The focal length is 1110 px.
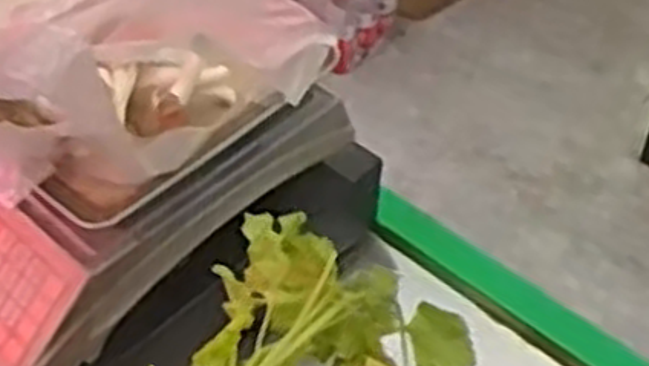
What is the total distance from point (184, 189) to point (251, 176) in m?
0.07

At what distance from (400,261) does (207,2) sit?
42.5cm

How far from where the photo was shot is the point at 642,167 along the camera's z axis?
7.159 feet

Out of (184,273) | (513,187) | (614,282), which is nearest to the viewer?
(184,273)

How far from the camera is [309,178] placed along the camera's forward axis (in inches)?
33.14

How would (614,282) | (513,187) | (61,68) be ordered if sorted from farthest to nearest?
(513,187) > (614,282) > (61,68)

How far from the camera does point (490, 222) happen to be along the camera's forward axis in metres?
2.31

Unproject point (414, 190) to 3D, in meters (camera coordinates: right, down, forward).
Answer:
(0.186, 0.016, 2.383)

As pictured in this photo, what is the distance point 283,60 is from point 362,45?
1.95 meters

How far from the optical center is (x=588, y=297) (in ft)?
6.96

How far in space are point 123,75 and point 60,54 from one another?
0.20m

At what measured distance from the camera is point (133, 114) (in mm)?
726

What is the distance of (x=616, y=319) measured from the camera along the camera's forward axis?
6.777 ft

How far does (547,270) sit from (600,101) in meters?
0.49

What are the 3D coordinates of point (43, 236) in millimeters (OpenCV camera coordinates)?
(-186, 36, 722)

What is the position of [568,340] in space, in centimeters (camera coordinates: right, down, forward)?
(20.3, 13.2, 96.0)

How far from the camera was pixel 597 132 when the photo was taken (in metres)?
2.44

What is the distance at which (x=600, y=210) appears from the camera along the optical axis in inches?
85.68

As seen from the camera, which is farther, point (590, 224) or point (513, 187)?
point (513, 187)

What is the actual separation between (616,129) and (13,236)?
6.237ft

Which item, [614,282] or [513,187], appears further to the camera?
[513,187]

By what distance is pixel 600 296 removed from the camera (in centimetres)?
212.2

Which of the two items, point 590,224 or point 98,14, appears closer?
point 98,14
